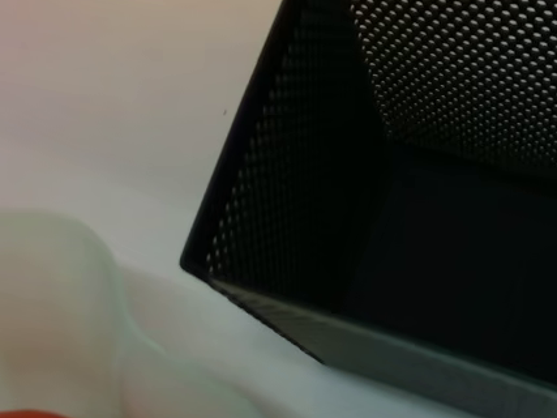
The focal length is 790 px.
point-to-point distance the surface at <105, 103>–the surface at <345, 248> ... 4.0 inches.
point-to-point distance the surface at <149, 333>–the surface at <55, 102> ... 3.6 inches.
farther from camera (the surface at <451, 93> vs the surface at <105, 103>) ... The surface at <105, 103>.
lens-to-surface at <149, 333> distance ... 9.7 inches.
